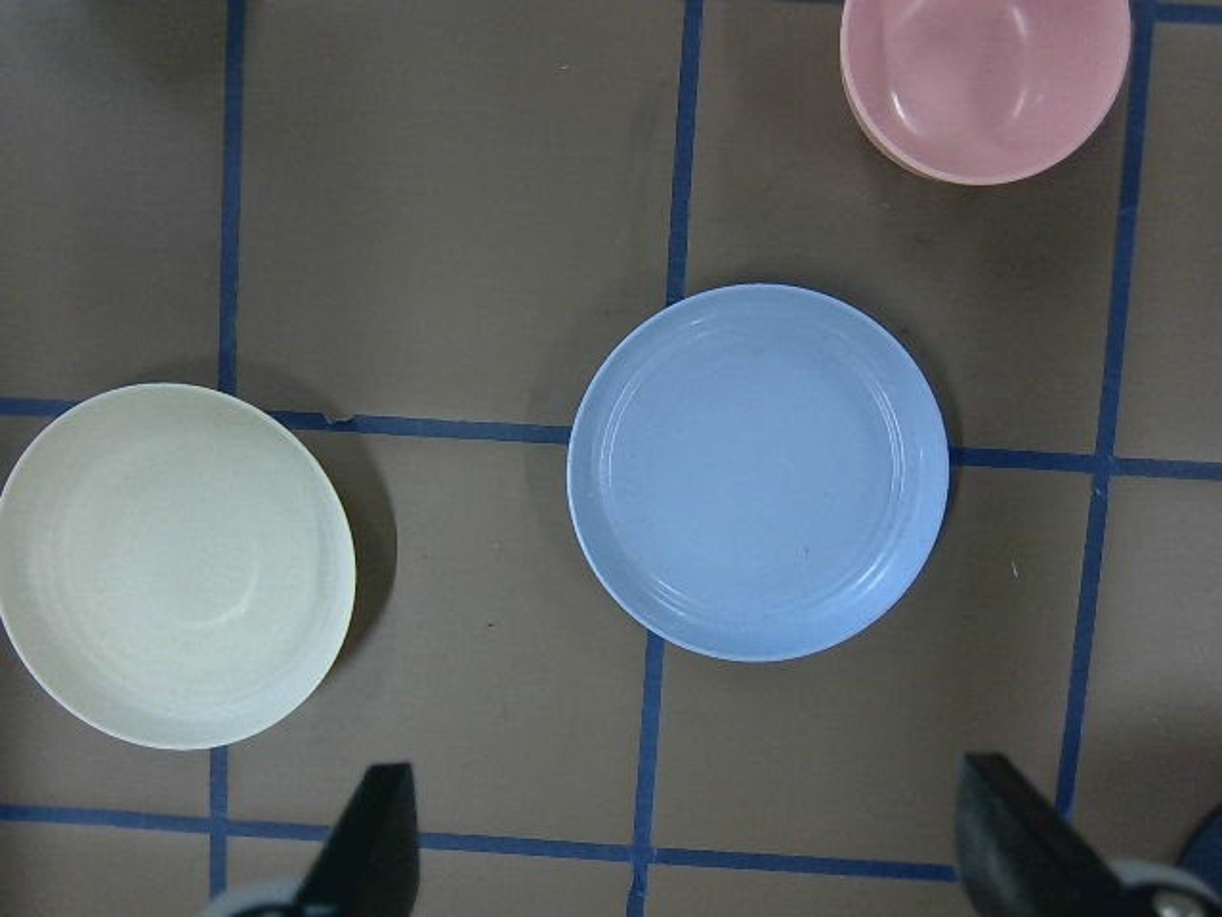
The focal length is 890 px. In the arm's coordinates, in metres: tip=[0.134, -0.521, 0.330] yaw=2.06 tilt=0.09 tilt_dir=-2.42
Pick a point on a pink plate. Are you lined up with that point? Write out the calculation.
Pink plate: pixel (974, 90)
Where the gripper would land: (651, 546)
Offset right in the picture ≈ 0.174 m
Offset up in the picture ≈ 0.238 m
Picture right, in the arm's axes = (cos(yaw), sin(yaw)) = (cos(2.06), sin(2.06)) = (-0.470, 0.883)
Picture up, in the arm's axes = (-sin(yaw), cos(yaw)) = (-0.883, -0.470)
Move = offset right × picture right + offset up × picture up = 0.174 × (-0.470, 0.883) + 0.238 × (-0.883, -0.470) = (-0.292, 0.042) m
Target = tip + move = (0.134, -0.521) + (-0.292, 0.042) = (-0.158, -0.479) m
Length of the move = √((-0.292)² + 0.042²) = 0.295 m
Lined up (within 0.02 m)? 0.295 ≥ 0.02, so no
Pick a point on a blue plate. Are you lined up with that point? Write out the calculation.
Blue plate: pixel (757, 449)
Where the gripper would land: (651, 546)
Offset right in the picture ≈ 0.059 m
Offset up in the picture ≈ 0.053 m
Picture right, in the arm's axes = (cos(yaw), sin(yaw)) = (cos(2.06), sin(2.06)) = (-0.470, 0.883)
Picture up, in the arm's axes = (-sin(yaw), cos(yaw)) = (-0.883, -0.470)
Move = offset right × picture right + offset up × picture up = 0.059 × (-0.470, 0.883) + 0.053 × (-0.883, -0.470) = (-0.075, 0.027) m
Target = tip + move = (0.134, -0.521) + (-0.075, 0.027) = (0.059, -0.494) m
Length of the move = √((-0.075)² + 0.027²) = 0.080 m
Lined up (within 0.02 m)? 0.080 ≥ 0.02, so no
